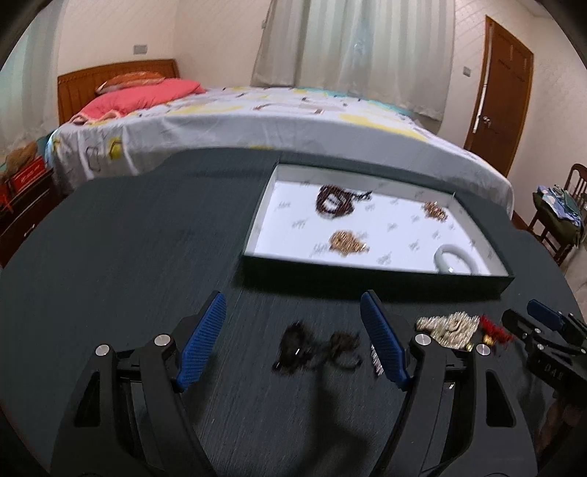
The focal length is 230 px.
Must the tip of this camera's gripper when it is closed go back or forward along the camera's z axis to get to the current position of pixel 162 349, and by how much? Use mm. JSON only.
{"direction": "back", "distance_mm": 67}

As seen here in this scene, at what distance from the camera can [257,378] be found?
134 millimetres

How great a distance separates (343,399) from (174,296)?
162mm

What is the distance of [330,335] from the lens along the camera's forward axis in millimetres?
165

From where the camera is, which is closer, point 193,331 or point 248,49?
point 193,331

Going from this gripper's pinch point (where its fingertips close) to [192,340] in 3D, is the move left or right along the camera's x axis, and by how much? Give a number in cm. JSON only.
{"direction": "left", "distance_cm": 3.8}

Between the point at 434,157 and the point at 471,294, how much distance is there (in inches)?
17.42

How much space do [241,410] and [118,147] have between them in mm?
838

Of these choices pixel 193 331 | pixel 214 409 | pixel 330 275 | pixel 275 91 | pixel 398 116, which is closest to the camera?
pixel 193 331

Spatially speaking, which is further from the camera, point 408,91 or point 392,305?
point 408,91

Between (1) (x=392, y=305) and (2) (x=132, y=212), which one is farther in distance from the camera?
(2) (x=132, y=212)

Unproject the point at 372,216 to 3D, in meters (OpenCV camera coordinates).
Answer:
(0.108, -0.028, 0.300)

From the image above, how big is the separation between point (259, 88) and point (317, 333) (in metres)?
1.890

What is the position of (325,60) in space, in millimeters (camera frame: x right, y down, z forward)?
(249, -1392, 1374)

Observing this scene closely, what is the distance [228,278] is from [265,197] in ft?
0.382

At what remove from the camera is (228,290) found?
0.622 ft

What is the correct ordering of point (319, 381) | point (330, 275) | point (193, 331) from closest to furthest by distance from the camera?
point (193, 331), point (319, 381), point (330, 275)

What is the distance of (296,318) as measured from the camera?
0.176 meters

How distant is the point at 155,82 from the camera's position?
95.8 cm

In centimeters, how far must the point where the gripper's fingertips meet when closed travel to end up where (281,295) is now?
6.4

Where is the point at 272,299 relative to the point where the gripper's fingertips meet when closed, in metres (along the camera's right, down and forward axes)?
(-0.019, 0.019, 0.057)

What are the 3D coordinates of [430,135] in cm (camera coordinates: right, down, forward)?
(49.9, -37.0, 65.8)

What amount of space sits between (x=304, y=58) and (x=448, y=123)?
1.416 metres

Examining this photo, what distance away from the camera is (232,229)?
254 mm

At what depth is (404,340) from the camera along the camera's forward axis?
7.3cm

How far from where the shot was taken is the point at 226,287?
19.2 cm

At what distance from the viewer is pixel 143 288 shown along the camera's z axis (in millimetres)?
176
